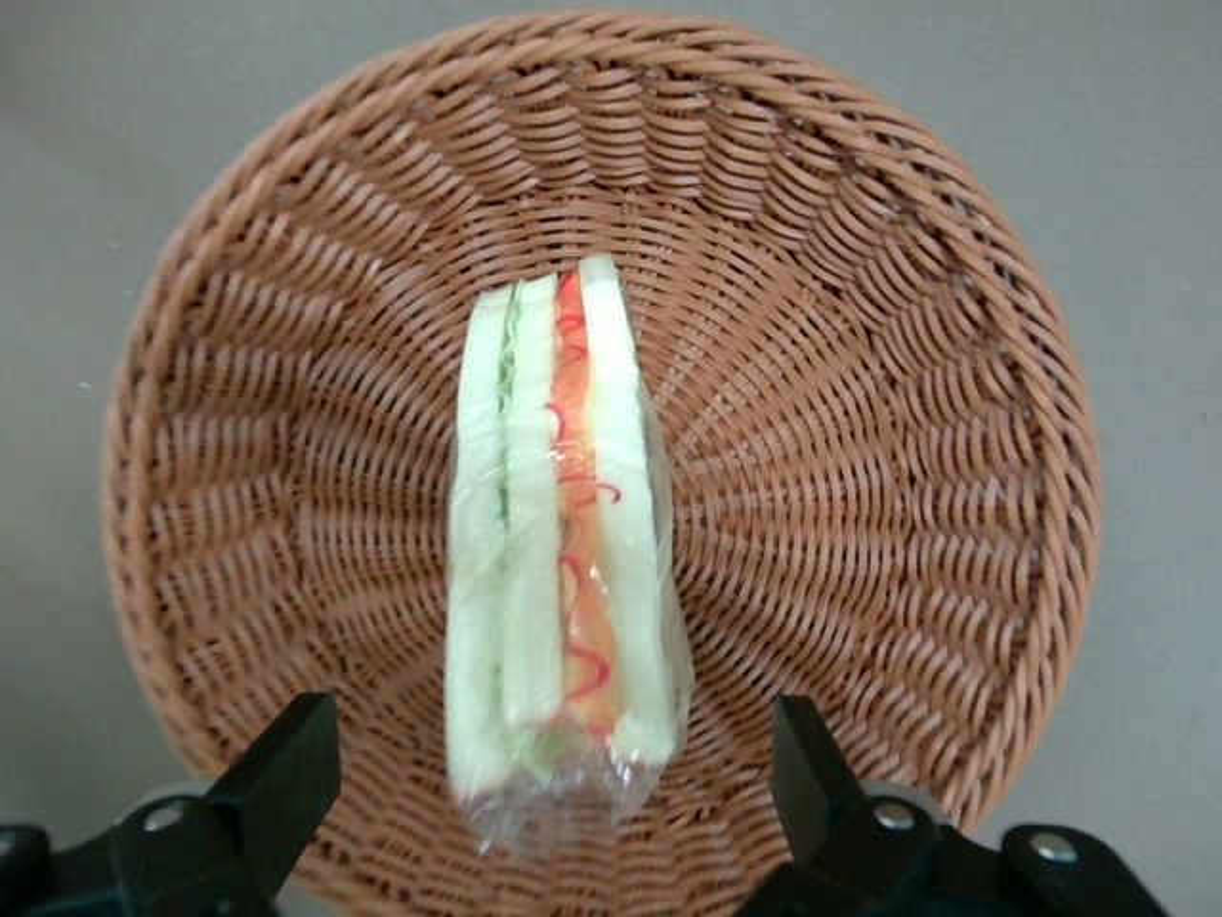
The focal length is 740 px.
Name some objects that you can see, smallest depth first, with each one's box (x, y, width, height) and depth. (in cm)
1. wrapped sandwich: [445, 256, 248, 588], 15.0 cm
2. brown wicker basket: [105, 13, 995, 902], 24.8 cm

